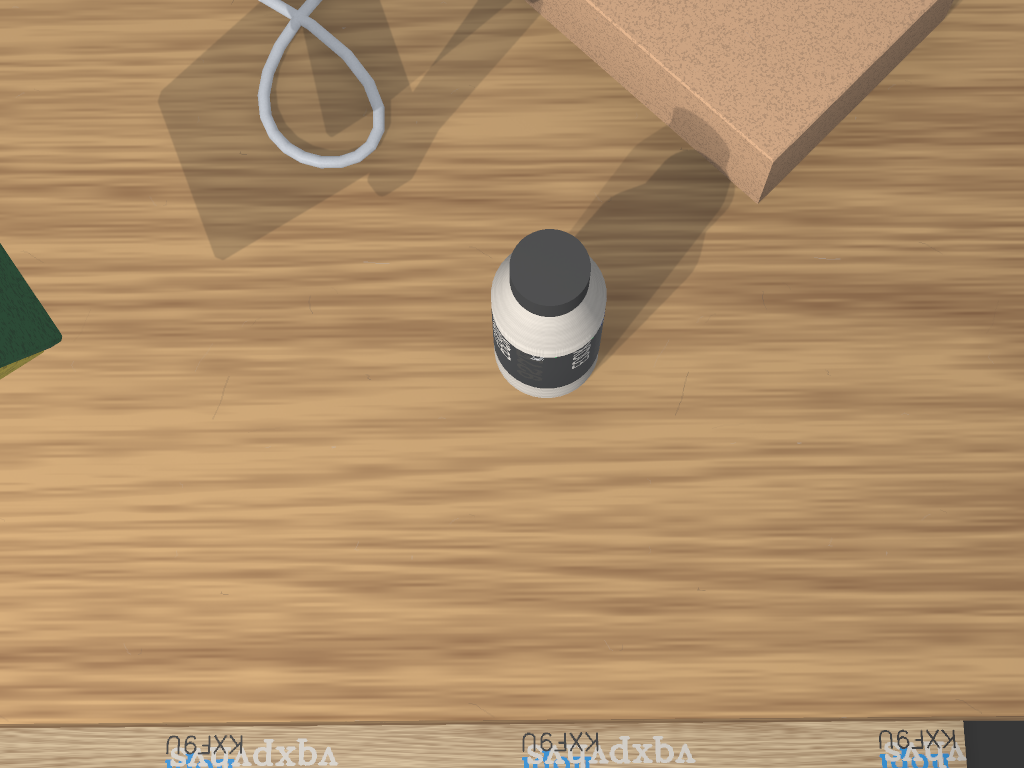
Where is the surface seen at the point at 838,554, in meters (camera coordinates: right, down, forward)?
(0.134, 0.070, 0.653)

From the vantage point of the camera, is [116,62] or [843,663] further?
[116,62]

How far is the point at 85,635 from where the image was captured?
2.122ft

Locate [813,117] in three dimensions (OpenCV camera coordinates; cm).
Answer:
(12.5, -11.0, 65.6)

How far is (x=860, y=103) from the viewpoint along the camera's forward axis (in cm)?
70.8

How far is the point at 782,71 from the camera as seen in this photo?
0.66 metres

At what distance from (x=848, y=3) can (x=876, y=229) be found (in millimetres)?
97

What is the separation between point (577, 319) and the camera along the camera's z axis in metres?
0.60

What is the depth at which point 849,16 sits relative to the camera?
668 mm

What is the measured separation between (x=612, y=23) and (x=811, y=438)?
0.636 feet

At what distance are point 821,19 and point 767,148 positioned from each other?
0.210 ft

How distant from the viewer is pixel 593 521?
0.66 m

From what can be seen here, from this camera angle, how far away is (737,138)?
25.99 inches

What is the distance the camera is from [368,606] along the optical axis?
2.130 ft

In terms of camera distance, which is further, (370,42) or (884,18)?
(370,42)

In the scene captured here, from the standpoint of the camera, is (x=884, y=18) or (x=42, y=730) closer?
(x=884, y=18)

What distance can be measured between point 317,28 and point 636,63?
147 mm
